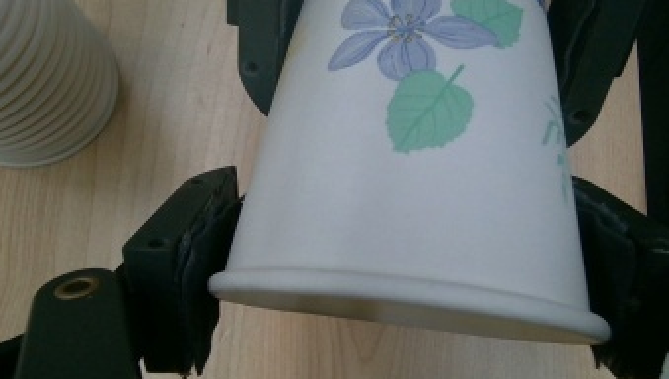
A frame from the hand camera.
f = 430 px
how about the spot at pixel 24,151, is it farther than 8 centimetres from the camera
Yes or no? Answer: Yes
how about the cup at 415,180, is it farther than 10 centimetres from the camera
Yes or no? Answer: No
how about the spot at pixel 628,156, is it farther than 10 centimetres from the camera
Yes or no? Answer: Yes
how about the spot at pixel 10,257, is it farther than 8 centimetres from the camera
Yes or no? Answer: Yes
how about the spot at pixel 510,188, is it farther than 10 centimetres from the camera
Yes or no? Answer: No
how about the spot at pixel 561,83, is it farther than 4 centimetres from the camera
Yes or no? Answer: Yes
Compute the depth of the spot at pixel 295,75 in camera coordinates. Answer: Around 7.3 centimetres
